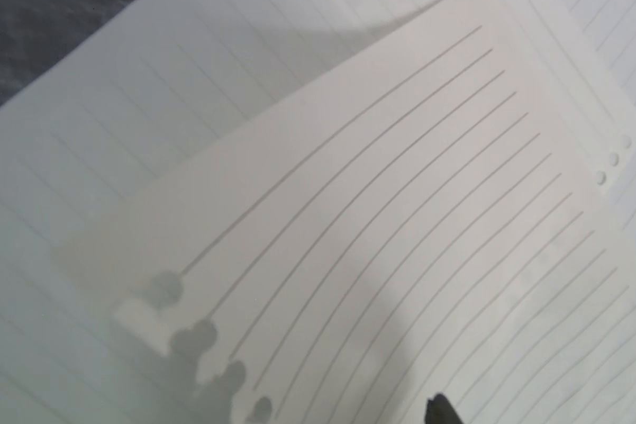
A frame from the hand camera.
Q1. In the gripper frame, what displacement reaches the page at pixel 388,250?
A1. Right: 0.006 meters; up: 0.027 meters; forward: 0.029 meters

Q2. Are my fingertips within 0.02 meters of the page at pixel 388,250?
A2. No

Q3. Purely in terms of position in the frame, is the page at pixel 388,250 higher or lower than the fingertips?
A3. Higher

